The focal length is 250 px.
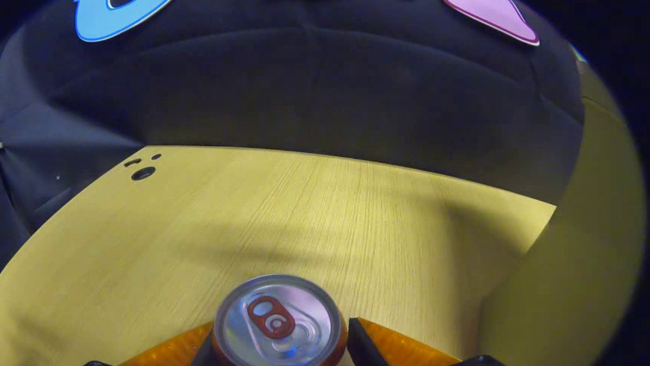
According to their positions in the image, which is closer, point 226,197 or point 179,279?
point 179,279

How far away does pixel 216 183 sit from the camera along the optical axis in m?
0.36

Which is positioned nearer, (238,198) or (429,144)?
(238,198)

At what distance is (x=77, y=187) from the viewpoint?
16.32 inches

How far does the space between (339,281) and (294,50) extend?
1.075ft

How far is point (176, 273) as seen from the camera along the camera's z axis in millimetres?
201

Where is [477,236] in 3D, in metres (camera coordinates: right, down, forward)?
(0.223, 0.072, 0.292)

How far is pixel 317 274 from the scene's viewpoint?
22.2 cm

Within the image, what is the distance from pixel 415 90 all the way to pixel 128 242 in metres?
0.46

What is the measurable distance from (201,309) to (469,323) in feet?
0.87

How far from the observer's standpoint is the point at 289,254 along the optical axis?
24.3cm

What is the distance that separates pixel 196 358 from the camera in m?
0.07

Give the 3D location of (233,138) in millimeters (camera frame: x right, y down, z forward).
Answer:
(-173, -104, 447)

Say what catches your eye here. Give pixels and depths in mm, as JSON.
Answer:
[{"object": "light wooden bench", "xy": [268, 223], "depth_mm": 284}, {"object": "orange aluminium pop can", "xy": [279, 336], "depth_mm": 75}]

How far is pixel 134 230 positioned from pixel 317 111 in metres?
0.34

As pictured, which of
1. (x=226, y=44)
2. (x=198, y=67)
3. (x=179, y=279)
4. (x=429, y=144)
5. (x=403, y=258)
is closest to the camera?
(x=179, y=279)

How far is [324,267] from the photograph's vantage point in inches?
9.08

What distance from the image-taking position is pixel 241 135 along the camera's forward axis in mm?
438
